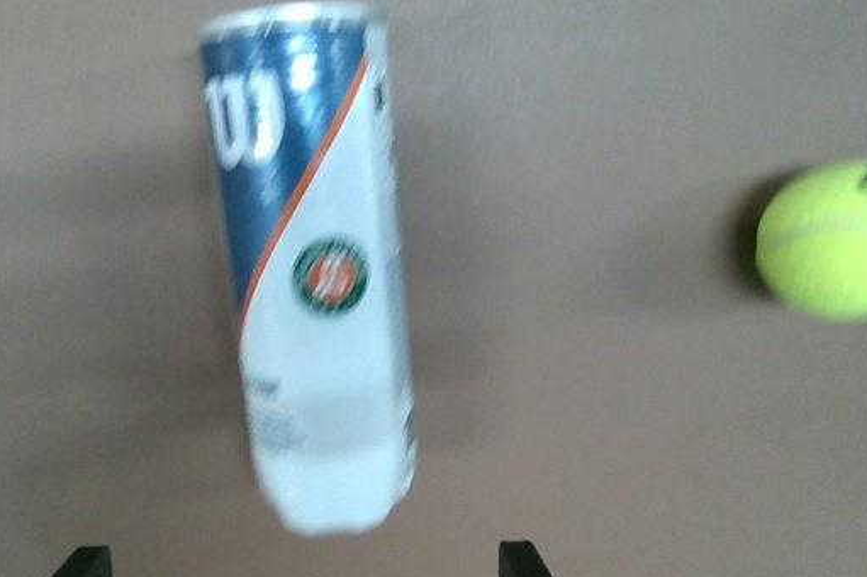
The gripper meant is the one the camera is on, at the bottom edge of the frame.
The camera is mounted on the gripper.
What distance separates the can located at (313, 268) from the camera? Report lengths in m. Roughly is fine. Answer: 0.26 m
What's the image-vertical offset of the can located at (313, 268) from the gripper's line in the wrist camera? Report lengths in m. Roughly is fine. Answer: up 0.07 m
